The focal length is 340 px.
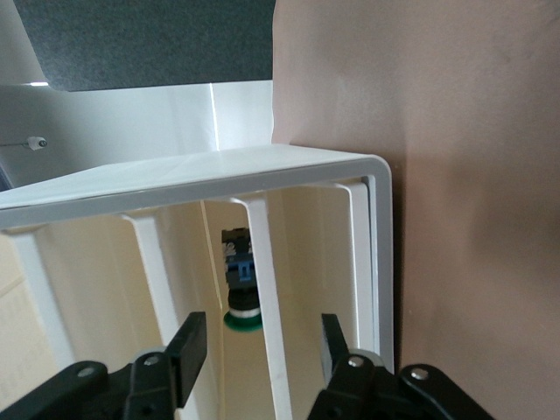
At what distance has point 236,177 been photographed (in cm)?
19.6

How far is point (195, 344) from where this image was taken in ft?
0.46

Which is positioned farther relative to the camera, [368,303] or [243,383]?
[243,383]

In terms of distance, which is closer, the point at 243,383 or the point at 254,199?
the point at 254,199

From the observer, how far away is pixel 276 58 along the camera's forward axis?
55.0 cm

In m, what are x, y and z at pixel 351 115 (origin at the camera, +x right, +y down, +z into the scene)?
(0.058, -0.083, 0.286)

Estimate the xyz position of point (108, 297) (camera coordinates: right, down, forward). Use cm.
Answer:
(-14.4, 7.0, 28.0)

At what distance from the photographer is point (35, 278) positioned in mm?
195

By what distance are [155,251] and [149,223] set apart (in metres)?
0.02

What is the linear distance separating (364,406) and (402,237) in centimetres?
15.5

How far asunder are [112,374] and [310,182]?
13.9 cm

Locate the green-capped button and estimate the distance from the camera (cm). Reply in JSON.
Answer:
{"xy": [237, 294], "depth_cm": 26.7}

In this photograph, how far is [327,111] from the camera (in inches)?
13.47

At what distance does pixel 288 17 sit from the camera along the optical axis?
1.471 feet

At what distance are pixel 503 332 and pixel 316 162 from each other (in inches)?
5.05

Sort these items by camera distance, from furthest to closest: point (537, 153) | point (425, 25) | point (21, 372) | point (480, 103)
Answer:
point (21, 372), point (425, 25), point (480, 103), point (537, 153)

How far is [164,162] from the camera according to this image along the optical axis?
0.38m

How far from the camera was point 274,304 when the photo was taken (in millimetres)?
222
